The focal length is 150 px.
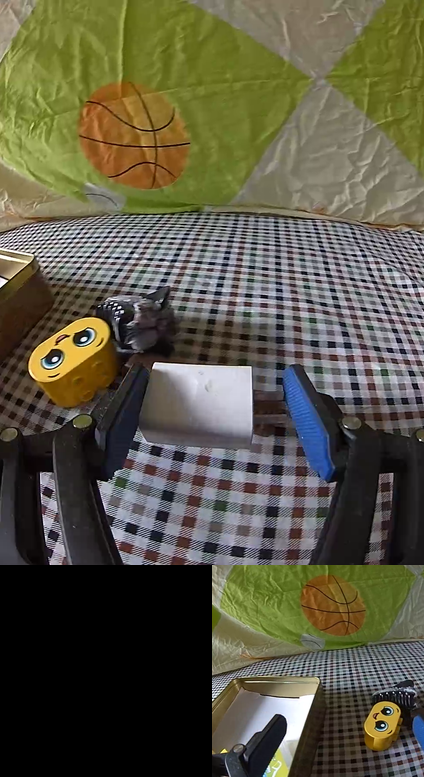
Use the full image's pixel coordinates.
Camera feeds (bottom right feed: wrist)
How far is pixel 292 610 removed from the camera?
1.133 feet

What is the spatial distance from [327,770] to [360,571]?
388 mm

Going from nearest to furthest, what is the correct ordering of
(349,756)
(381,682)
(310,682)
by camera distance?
(349,756)
(310,682)
(381,682)

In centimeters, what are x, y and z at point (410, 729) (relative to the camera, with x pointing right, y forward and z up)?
(12.3, 17.1, -8.2)

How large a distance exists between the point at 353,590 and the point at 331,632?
4.69 inches

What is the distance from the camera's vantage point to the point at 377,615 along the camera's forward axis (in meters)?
0.350

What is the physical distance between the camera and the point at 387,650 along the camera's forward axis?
0.386 metres

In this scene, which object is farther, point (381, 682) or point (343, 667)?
point (343, 667)

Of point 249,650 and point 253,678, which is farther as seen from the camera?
point 249,650

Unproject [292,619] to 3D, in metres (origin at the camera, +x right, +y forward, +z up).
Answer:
(-0.067, 0.361, 0.125)

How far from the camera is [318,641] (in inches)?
15.98

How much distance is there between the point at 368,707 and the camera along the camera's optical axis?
227mm

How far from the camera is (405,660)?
0.319 metres

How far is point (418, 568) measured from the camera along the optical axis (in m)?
0.273

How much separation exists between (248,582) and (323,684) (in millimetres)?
306

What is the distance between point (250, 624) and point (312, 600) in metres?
0.179

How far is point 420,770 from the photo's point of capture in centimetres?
11.8
